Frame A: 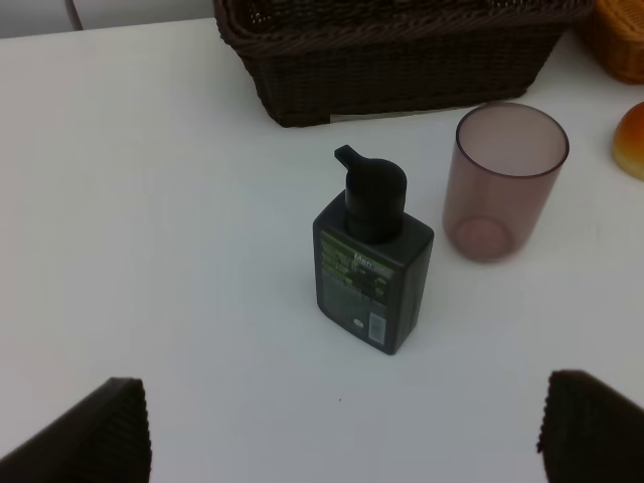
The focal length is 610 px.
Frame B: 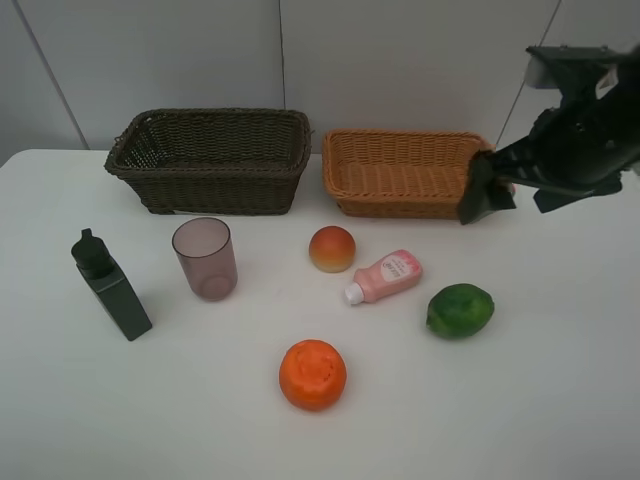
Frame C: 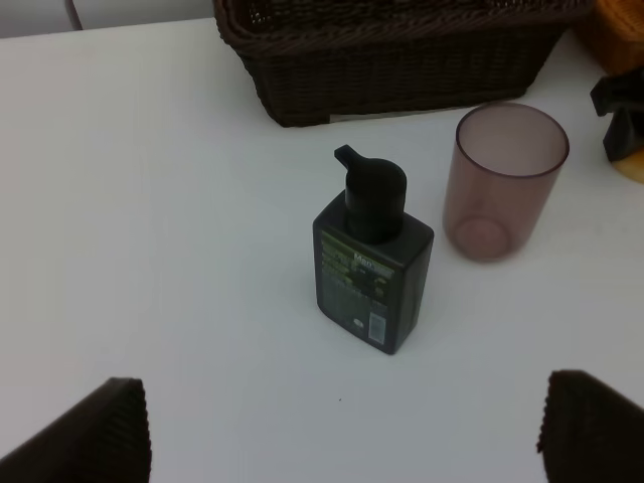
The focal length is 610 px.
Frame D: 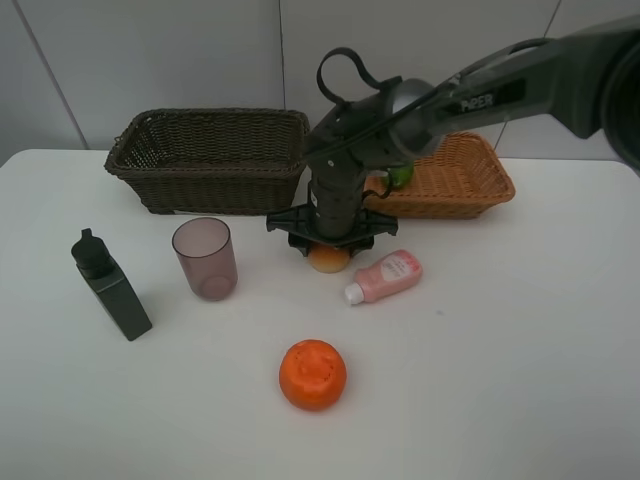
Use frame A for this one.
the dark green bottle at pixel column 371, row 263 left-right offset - right by 2 cm
